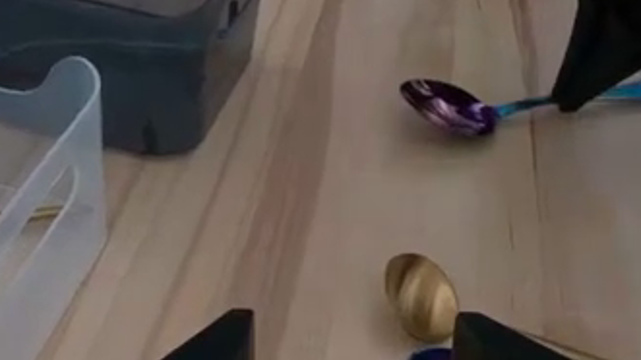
### How far is the spot at column 192, row 144 from where the picture was taken?
32.5 cm

### How far is the spot at column 192, row 144 located from the spot at column 64, row 359?
12.9 cm

### Find which of the spot at column 523, row 41 and the spot at column 12, row 30 lies farther from the camera.
the spot at column 523, row 41

### Tell me how far into the scene the spot at column 119, row 330 sits, measured from the camera.
24.9 cm

